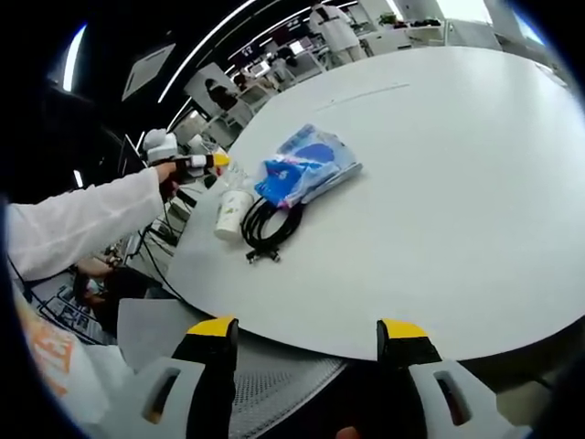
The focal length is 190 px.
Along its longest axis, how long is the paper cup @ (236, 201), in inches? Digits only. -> 3.7
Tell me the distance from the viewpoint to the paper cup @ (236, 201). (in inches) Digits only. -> 12.7
